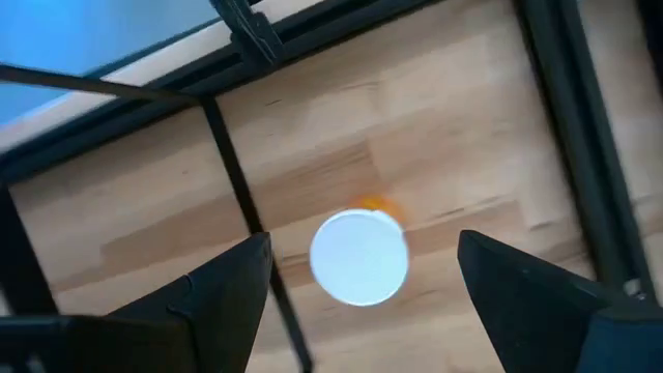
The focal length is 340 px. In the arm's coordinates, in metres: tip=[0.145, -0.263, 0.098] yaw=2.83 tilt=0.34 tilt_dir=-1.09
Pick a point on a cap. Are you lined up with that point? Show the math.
Cap: pixel (359, 257)
Spot straight below the gripper: (384, 217)
Error right in the picture ≈ -0.011 m
Error up in the picture ≈ -0.019 m
Picture right, in the arm's axes = (cos(yaw), sin(yaw)) = (cos(2.83), sin(2.83)) = (-0.952, 0.307)
Picture up, in the arm's axes = (-sin(yaw), cos(yaw)) = (-0.307, -0.952)
Move = error right × picture right + error up × picture up = -0.011 × (-0.952, 0.307) + (-0.019) × (-0.307, -0.952) = (0.016, 0.015) m
Goal = tip + move = (0.145, -0.263) + (0.016, 0.015) = (0.161, -0.248) m
Distance to move = √(0.016² + 0.015²) = 0.022 m
Lined up (within 0.02 m)? 0.022 ≥ 0.02, so no
